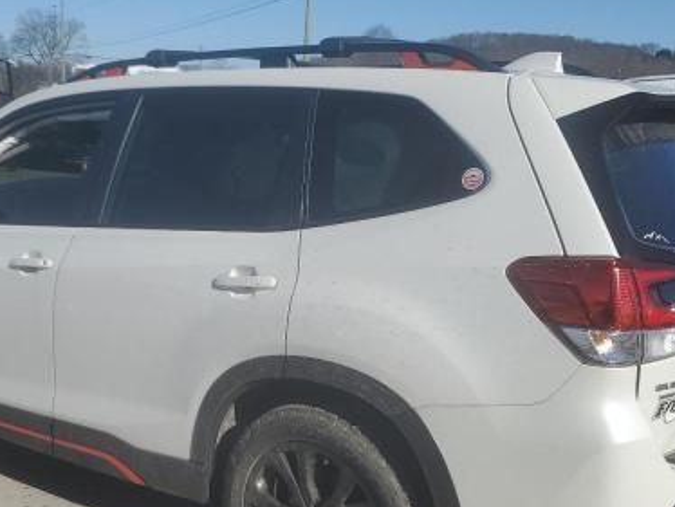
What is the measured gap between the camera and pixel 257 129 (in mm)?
3222

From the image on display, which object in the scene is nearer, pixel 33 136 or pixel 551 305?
pixel 551 305

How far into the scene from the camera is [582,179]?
2.60 metres

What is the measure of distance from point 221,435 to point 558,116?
1510 millimetres

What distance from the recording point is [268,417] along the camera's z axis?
9.76 feet

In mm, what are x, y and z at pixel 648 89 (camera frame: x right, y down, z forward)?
(974, -514, 3035)

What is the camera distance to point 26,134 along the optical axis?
12.8 feet

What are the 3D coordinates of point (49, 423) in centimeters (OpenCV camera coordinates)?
(-114, 67, 357)

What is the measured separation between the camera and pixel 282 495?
3.03m

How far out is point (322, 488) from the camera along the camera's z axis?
2.93 metres

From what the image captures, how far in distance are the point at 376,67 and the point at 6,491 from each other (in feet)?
8.29

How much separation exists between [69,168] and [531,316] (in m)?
2.07

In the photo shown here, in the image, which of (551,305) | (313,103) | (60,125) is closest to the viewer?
(551,305)

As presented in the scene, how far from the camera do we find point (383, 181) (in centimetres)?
288

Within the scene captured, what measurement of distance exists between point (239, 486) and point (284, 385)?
1.36ft

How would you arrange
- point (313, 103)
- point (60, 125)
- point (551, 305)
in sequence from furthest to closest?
point (60, 125) → point (313, 103) → point (551, 305)

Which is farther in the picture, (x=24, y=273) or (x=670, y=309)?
(x=24, y=273)

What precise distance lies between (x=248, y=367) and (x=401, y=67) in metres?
1.12

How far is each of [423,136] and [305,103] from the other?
19.1 inches

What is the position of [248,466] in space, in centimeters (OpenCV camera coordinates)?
(-30, 71, 303)

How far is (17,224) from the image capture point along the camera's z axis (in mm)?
3724

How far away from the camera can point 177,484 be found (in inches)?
128
